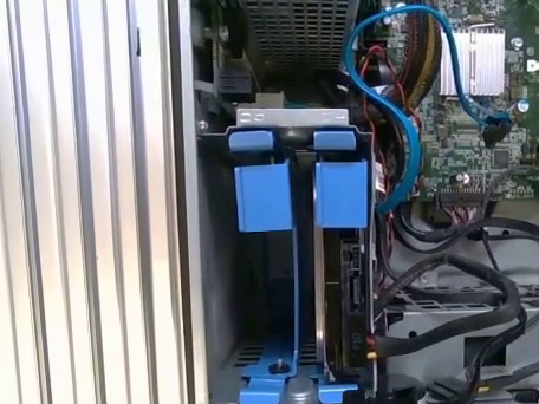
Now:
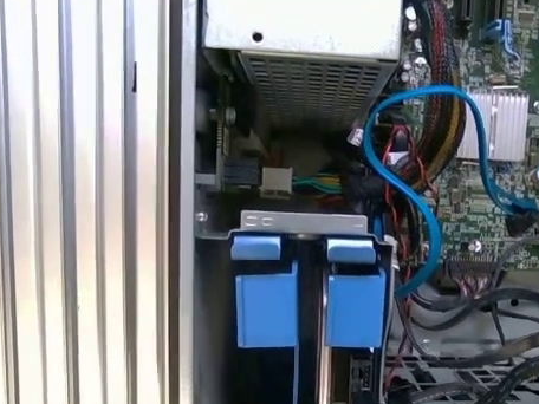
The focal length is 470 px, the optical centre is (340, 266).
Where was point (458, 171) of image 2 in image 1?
[442, 108]
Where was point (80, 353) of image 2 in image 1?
[101, 298]
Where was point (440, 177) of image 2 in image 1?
[424, 110]
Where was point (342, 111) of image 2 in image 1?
[326, 41]
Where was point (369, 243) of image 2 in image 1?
[350, 133]
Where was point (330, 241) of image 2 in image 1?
[316, 133]
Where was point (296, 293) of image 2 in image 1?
[289, 182]
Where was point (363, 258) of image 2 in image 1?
[345, 144]
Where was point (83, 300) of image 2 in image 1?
[101, 249]
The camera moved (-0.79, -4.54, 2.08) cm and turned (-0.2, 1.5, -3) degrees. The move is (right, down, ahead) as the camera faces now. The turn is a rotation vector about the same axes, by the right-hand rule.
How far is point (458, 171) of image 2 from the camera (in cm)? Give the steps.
Match in image 1: (442, 108)
Lens distortion: small
Without the rotation = (442, 108) rotated by (0.2, -1.5, 3) degrees = (437, 112)
Shift in y = 112 - 171 = -59 px
Pixels from centre = 112 - 266 = -154 px
Depth = (focal length * move down - pixels from centre * move ahead) / shift = (470 * (-4.54) - (-154) * 2.08) / (-59) = (-2133.8 - (-320.32)) / (-59) = -1813.48 / (-59) = 30.7 cm
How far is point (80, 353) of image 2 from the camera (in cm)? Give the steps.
Match in image 1: (101, 298)
Lens distortion: small
Without the rotation = (101, 298) rotated by (0.2, -1.5, 3) degrees = (84, 284)
Shift in y = 284 - 353 = -69 px
Pixels from centre = 284 - 266 = 18 px
Depth = (focal length * move down - pixels from centre * move ahead) / shift = (470 * (-4.54) - 18 * 2.08) / (-69) = (-2133.8 - 37.44) / (-69) = -2171.24 / (-69) = 31.5 cm
